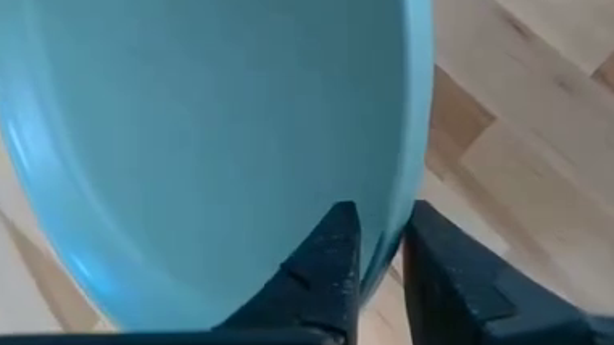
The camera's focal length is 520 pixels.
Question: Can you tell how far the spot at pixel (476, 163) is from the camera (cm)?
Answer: Around 27.1 cm

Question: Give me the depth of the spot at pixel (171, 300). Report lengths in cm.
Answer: Around 17.0 cm

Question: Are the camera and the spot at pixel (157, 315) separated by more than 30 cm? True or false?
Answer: False

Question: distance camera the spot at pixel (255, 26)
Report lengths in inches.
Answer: Around 5.2 in

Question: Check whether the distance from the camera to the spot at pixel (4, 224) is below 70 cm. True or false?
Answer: True

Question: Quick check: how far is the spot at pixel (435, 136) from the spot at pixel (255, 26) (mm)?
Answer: Around 167 mm

